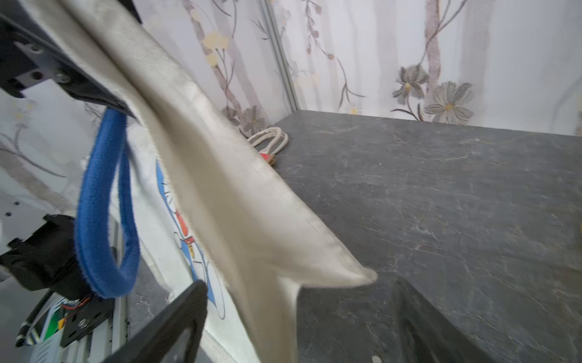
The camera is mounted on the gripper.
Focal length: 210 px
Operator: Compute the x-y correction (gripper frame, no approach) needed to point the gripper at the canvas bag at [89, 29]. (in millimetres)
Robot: Left: 113 mm, up: 105 mm.
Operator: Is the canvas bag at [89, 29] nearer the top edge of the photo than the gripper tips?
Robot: Yes.
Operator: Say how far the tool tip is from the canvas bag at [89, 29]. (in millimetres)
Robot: Approx. 168 mm.
